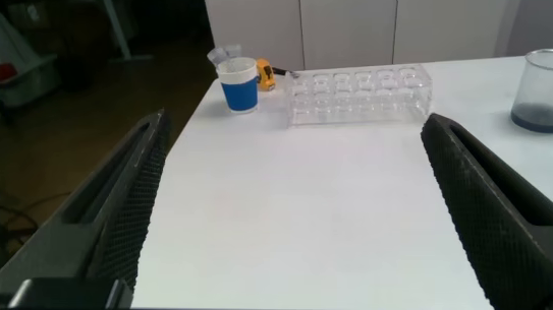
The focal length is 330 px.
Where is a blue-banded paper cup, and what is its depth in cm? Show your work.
Position in the image: (236, 69)
Edges: (237, 58), (237, 112)
Span in pixels = 112 - 58 = 54 px
Physical span: about 10.5 cm
Depth = focal length * physical span / span in pixels = 330 * 10.5 / 54 = 64.2 cm
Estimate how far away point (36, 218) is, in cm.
162.7
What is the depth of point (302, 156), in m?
0.508
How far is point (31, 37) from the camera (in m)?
3.040
